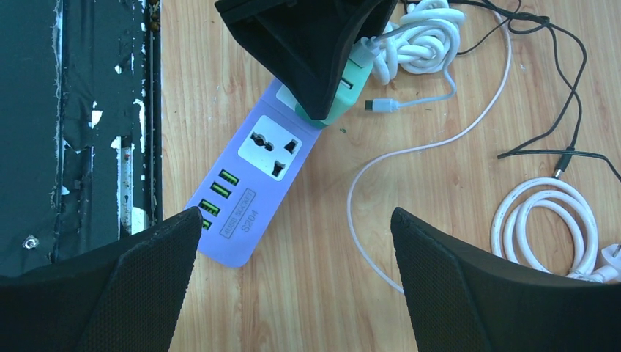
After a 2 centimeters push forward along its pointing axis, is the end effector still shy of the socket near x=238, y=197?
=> Yes.
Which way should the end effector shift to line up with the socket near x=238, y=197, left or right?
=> Left.
